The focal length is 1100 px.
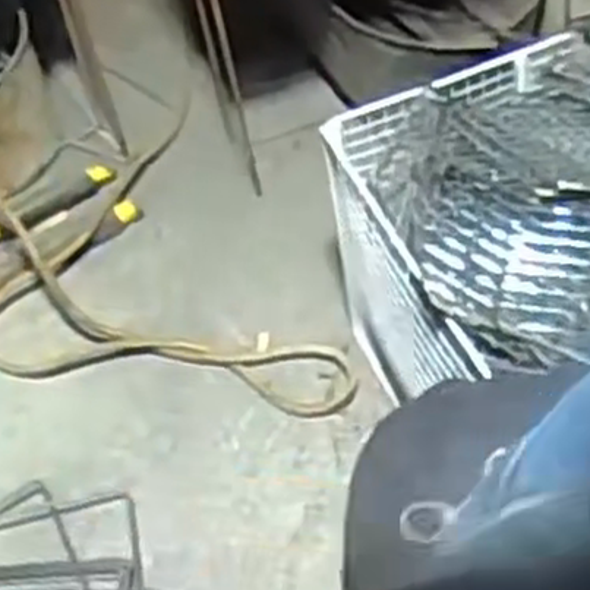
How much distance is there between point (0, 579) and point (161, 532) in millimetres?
123

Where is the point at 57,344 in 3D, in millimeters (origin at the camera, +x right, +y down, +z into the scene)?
(-208, 42, 992)

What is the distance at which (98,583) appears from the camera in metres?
0.86

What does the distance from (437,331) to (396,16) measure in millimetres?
513

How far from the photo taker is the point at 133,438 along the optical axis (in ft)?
3.06

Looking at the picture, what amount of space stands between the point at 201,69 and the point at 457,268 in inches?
25.01

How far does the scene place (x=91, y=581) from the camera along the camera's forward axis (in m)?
0.86

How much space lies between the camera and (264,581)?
858mm

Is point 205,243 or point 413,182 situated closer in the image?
point 413,182

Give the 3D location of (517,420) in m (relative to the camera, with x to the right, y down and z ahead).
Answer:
(0.076, 0.043, 0.382)

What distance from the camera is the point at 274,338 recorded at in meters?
1.00

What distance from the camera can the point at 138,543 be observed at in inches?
34.48

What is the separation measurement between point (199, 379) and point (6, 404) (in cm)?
16.5

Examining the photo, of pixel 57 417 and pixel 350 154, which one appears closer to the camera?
pixel 350 154

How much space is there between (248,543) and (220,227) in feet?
1.03

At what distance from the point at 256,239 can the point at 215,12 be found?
0.23 meters

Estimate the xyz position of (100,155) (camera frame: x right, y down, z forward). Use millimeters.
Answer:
(-201, -144, 1140)

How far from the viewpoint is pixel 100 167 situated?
1.09 meters

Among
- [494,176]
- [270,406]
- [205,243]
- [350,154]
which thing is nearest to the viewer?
[494,176]

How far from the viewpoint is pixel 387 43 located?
0.98 m

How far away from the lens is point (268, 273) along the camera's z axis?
103.5 cm

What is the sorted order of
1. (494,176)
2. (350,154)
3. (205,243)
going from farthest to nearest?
(205,243) > (350,154) > (494,176)

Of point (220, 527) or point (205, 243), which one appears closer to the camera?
point (220, 527)
